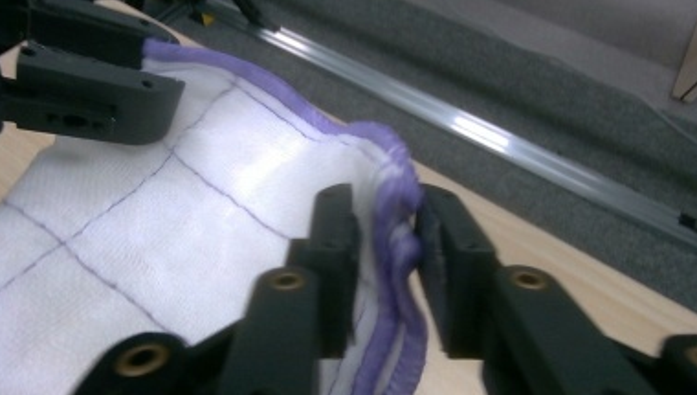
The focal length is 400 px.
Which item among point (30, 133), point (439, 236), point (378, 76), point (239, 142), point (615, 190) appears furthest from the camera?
point (378, 76)

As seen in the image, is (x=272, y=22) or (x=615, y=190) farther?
(x=272, y=22)

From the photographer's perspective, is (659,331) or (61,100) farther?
(659,331)

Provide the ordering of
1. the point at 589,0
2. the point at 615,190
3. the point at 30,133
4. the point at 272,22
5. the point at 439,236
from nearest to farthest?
the point at 439,236, the point at 30,133, the point at 615,190, the point at 272,22, the point at 589,0

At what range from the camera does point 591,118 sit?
1.20 metres

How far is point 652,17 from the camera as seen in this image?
1.43 meters

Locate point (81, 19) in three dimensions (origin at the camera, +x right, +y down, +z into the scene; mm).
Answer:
(-67, -45, 98)

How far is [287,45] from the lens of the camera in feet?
4.31

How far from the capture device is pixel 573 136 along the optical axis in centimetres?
116.5

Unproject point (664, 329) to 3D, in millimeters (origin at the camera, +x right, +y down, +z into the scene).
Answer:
(231, 97, 293)

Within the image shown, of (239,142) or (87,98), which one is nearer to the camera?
(87,98)

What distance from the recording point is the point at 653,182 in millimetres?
1093

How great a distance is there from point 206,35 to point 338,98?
1.808 ft

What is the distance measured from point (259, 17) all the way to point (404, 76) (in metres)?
0.53

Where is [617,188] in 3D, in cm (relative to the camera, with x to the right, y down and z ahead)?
(72.3, -2.5, 107.1)

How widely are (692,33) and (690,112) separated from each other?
393 millimetres

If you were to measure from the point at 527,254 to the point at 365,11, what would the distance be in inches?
51.68

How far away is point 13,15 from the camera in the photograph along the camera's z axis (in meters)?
0.12

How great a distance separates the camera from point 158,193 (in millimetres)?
136

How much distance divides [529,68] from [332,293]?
4.674ft

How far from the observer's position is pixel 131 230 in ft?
0.42

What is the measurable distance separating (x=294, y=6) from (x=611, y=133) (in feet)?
3.71

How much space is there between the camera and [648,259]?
39.16 inches
